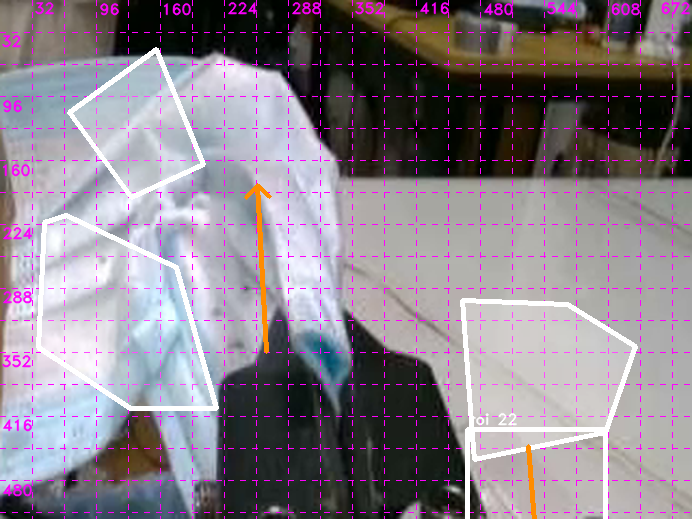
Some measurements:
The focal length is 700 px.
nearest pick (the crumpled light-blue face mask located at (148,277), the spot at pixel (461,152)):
The crumpled light-blue face mask located at (148,277).
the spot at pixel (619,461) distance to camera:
44cm.
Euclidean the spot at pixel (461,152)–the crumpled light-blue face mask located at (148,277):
150cm.
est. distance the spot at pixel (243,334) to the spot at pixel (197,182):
3cm.
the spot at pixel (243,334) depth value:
15cm.
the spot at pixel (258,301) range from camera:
15cm.
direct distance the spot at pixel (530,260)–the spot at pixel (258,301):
55cm.
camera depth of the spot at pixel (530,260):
67cm.
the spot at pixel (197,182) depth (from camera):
17cm.
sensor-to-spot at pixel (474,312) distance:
57cm.
